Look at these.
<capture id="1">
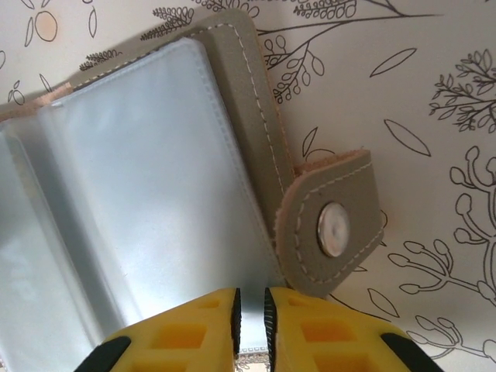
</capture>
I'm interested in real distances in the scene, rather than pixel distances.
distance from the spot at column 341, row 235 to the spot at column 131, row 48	3.2 in.
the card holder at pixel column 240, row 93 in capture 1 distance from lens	3.0 in.
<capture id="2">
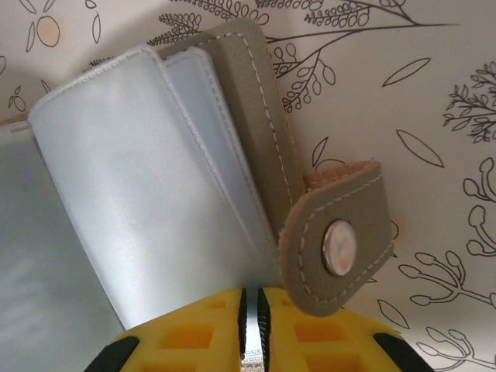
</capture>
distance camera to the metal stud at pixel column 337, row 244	2.4 in.
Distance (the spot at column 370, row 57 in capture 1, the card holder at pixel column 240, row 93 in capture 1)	1.3 in.
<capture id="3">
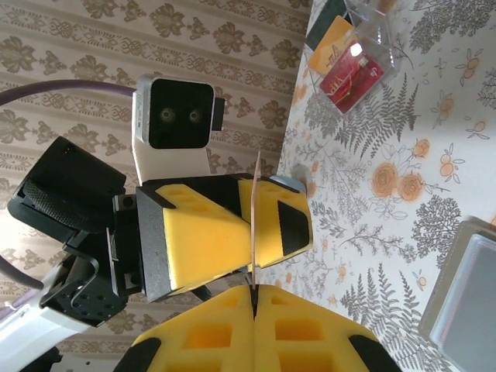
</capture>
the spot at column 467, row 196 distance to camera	9.5 in.
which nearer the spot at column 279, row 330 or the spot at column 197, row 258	The spot at column 279, row 330.
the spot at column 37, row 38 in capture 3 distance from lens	23.2 in.
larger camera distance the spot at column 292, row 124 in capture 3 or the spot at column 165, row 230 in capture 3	The spot at column 292, row 124 in capture 3.
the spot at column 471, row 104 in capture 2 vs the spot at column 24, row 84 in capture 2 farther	The spot at column 24, row 84 in capture 2.
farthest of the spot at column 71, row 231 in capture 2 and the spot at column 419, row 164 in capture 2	The spot at column 71, row 231 in capture 2.
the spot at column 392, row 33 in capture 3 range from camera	14.4 in.
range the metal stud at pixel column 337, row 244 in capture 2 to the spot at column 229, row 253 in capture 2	1.4 in.
